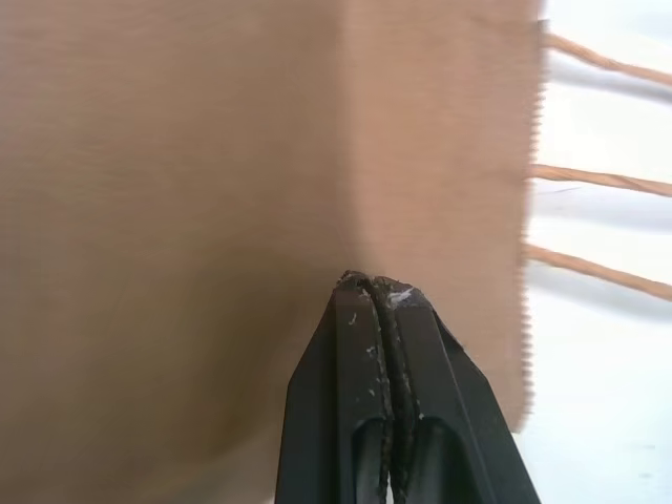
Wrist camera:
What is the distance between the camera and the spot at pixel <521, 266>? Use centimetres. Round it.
The camera is 11 cm from the spot at pixel <521, 266>.
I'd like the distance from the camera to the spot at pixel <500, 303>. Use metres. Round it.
0.11 m or so.
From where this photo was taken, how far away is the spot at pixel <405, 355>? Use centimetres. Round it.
Roughly 7 cm.
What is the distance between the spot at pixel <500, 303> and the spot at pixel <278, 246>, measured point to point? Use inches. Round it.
roughly 2 in
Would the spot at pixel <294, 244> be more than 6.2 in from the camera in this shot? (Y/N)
N
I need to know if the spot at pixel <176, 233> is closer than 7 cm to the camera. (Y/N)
N
